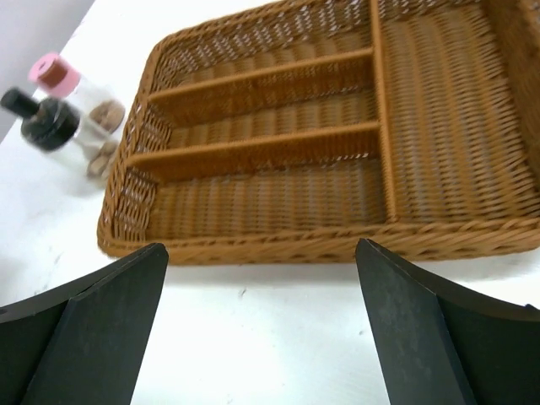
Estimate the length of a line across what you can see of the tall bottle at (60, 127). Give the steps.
True size ≈ 5.7 cm
Opposite edges: (43, 152), (74, 109)
Apparent size = √((74 − 43)² + (152 − 109)²) = 53 px
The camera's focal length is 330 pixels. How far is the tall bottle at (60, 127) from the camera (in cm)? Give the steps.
Depth = focal length × true size / apparent size = 330 × 5.7 / 53 = 35.5 cm
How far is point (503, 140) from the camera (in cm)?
27.3
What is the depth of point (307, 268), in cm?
29.5
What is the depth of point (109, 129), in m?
0.469
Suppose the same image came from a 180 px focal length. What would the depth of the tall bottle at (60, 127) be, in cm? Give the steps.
Depth = focal length × true size / apparent size = 180 × 5.7 / 53 = 19.4 cm
